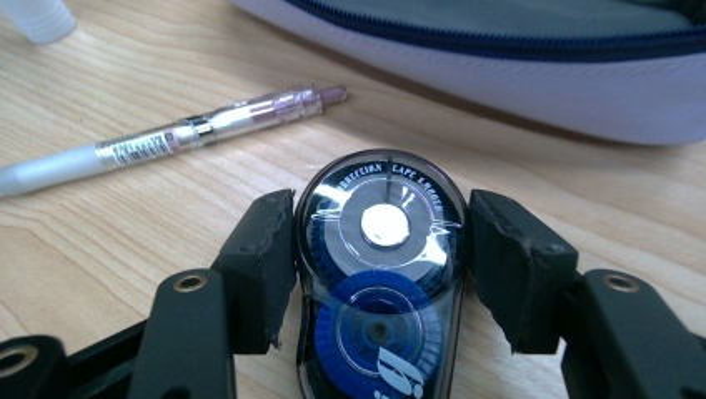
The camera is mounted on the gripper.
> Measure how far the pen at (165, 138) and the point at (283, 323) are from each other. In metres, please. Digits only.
0.089
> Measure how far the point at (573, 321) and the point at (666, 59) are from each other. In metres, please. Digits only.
0.074
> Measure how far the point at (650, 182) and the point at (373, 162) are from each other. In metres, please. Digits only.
0.097
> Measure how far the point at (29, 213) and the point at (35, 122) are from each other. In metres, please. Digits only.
0.052
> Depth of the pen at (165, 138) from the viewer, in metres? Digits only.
0.137
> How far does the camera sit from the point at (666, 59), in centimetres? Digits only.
9.1
